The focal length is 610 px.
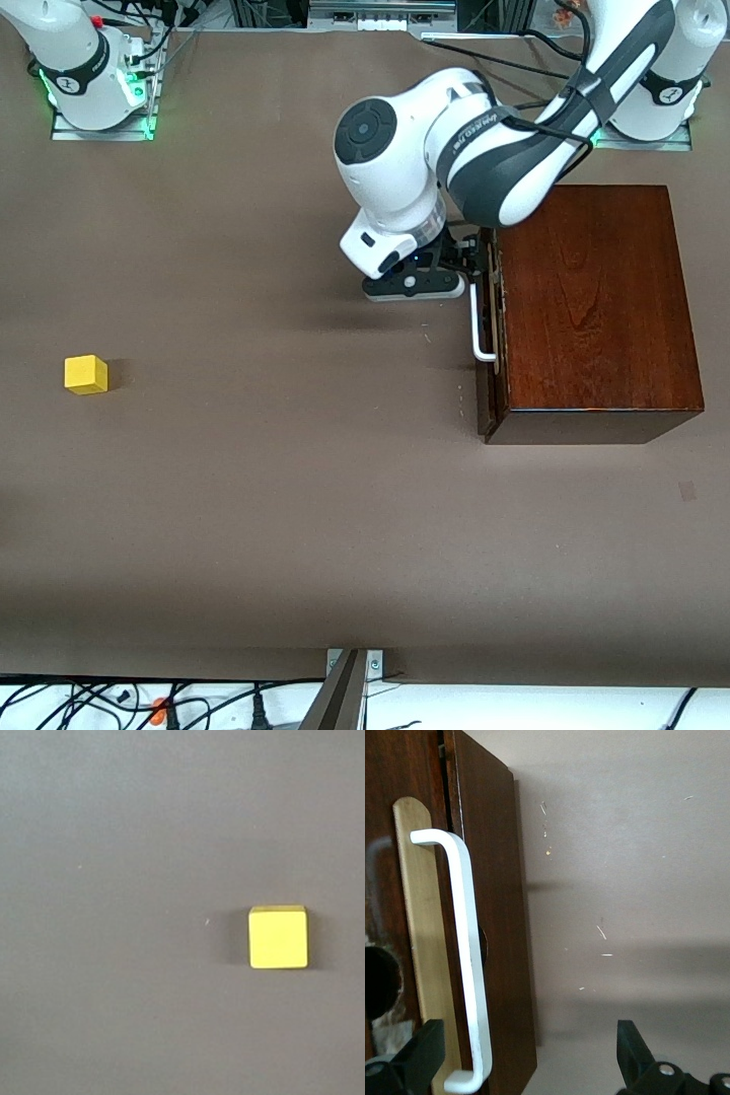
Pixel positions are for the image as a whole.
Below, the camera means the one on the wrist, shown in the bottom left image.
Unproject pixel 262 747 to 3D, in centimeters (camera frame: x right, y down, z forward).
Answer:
(7.3, -15.0, 55.0)

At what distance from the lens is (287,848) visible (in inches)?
21.94

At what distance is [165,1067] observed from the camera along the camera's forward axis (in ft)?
2.004

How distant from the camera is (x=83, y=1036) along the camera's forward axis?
62.2cm

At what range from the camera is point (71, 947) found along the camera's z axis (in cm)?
61.2

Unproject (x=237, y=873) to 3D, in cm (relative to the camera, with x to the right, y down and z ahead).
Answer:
(5.2, -3.7, 57.0)

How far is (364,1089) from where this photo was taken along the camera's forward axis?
57.4 cm

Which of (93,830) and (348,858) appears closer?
(348,858)

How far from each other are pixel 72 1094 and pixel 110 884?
0.710 ft

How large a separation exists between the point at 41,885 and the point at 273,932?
231 millimetres

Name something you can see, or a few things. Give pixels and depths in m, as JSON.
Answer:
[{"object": "yellow block", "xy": [277, 937], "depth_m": 0.522}]

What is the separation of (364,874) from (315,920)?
0.205 feet

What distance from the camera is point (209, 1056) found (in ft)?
1.970

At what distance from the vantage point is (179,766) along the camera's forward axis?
567 millimetres

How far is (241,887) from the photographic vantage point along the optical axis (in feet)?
1.873

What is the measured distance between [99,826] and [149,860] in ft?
0.184

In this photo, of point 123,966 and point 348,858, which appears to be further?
point 123,966
